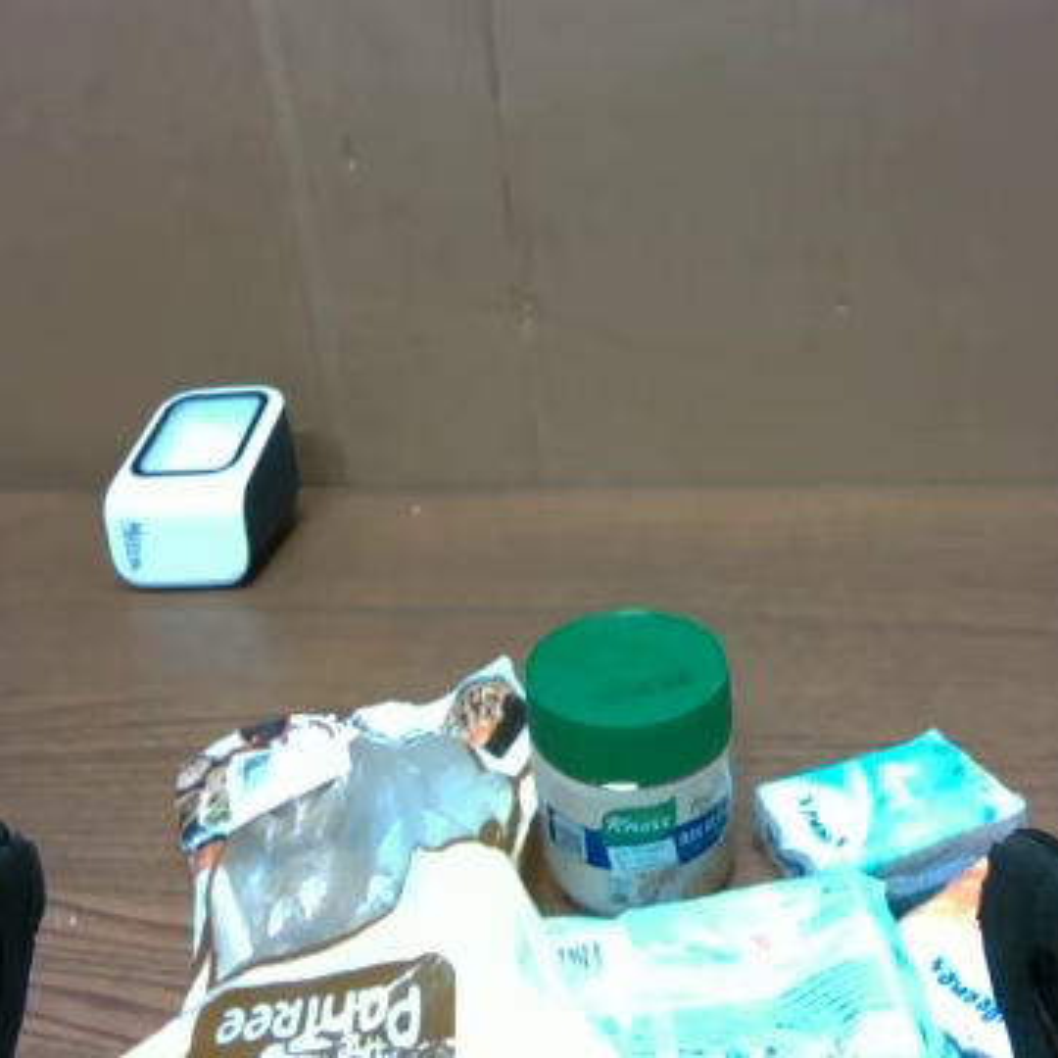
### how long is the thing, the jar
9.2 cm

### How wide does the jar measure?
6.0 cm

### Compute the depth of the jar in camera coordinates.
29.9 cm

